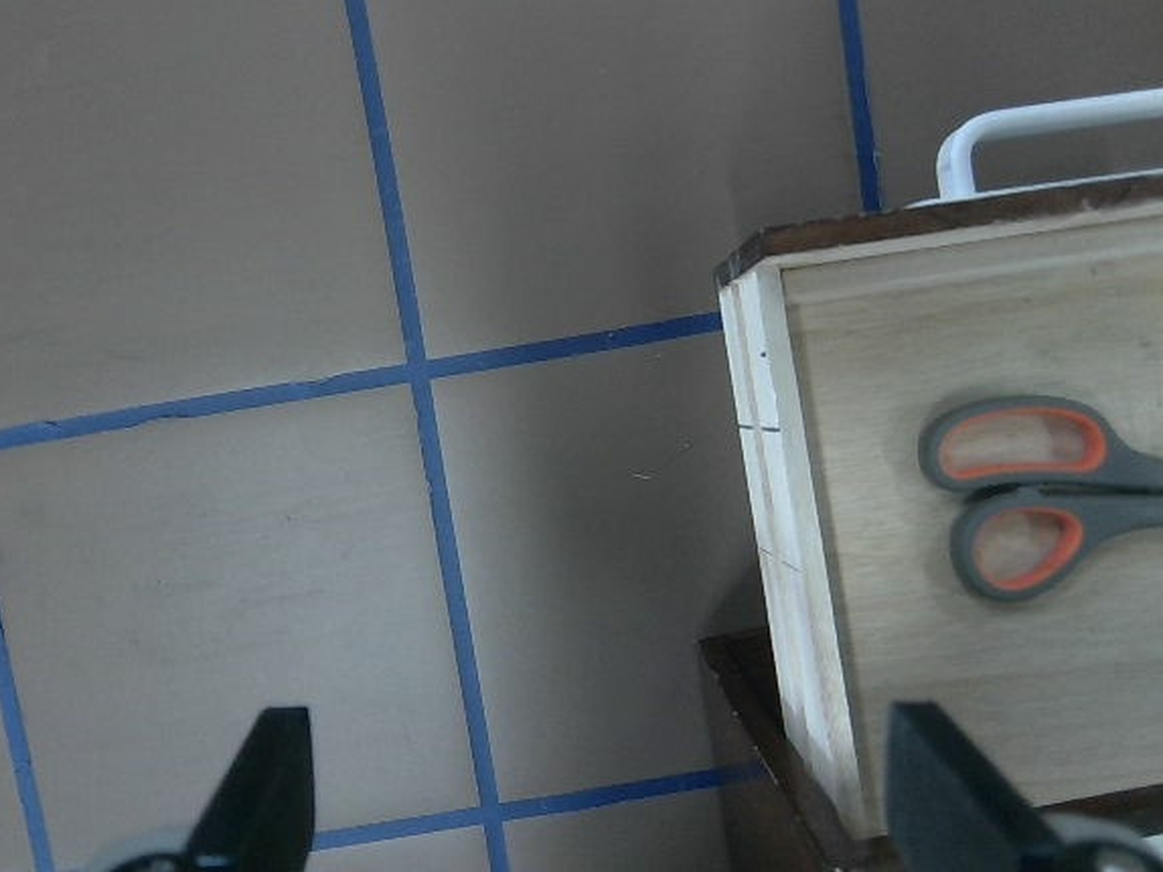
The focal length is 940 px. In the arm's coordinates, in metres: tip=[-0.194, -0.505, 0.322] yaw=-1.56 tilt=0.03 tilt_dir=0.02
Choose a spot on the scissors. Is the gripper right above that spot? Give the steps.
Scissors: pixel (1056, 481)
Going straight down, the gripper lands at: (544, 454)
Offset right in the image ≈ 0.194 m
Offset up in the image ≈ 0.006 m (measured in the arm's xy plane; from this camera angle, the point appears below the landing spot)
Image right, in the arm's axes = (cos(yaw), sin(yaw)) = (cos(-1.56), sin(-1.56)) = (0.011, -1.000)
Image up, in the arm's axes = (-sin(yaw), cos(yaw)) = (1.000, 0.011)
Move = offset right × image right + offset up × image up = 0.194 × (0.011, -1.000) + 0.006 × (1.000, 0.011) = (0.008, -0.194) m
Target = tip + move = (-0.194, -0.505) + (0.008, -0.194) = (-0.186, -0.699) m
Length of the move = √(0.008² + (-0.194)²) = 0.194 m
Lined up (within 0.02 m)? 0.194 ≥ 0.02, so no
